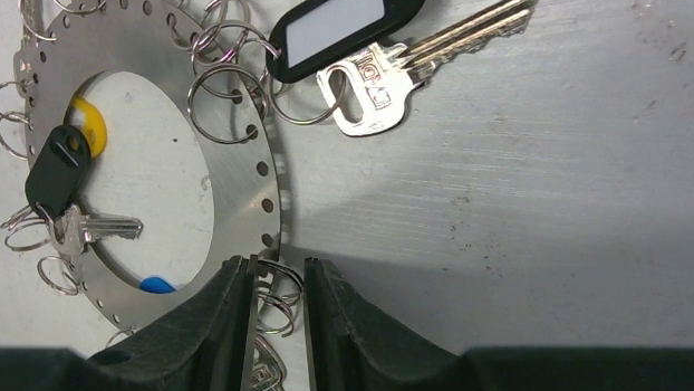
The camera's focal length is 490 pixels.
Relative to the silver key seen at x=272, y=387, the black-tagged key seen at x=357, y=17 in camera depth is closer.
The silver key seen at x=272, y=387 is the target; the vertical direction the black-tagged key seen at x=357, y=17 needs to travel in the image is down.
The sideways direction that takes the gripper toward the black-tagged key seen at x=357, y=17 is right.
